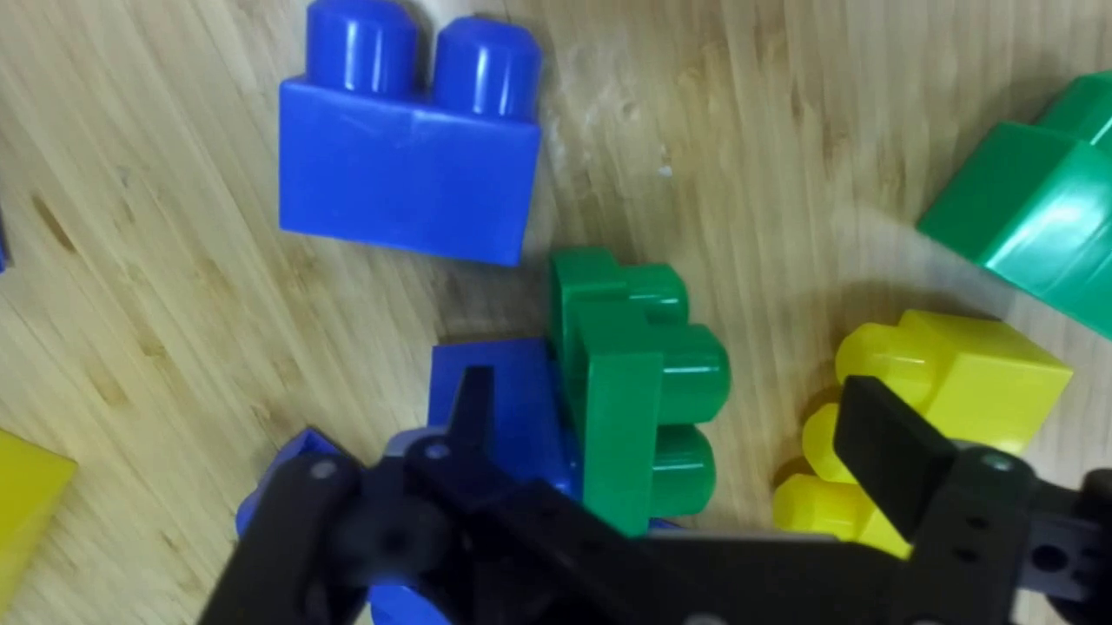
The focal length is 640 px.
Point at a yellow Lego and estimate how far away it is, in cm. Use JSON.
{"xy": [982, 382], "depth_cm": 19.0}
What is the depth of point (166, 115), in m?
0.184
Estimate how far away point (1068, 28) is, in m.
0.177
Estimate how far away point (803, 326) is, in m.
0.220
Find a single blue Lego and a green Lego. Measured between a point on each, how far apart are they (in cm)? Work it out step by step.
Single blue Lego: at (409, 165), depth ≈ 15.6 cm
Green Lego: at (621, 391), depth ≈ 14.8 cm
Gap across the image ≈ 7.4 cm
Depth gap = 15.6 - 14.8 = 0.8 cm
Distance = √(gap across the image² + depth gap²) = √(7.4² + 0.8²) = 7.4 cm
